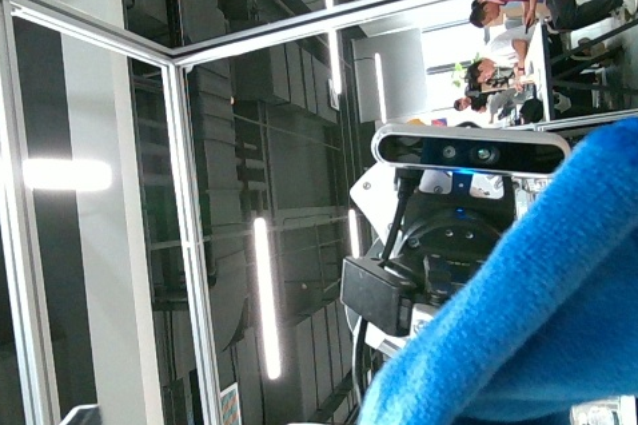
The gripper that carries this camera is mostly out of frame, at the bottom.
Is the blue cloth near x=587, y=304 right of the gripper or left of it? Right.
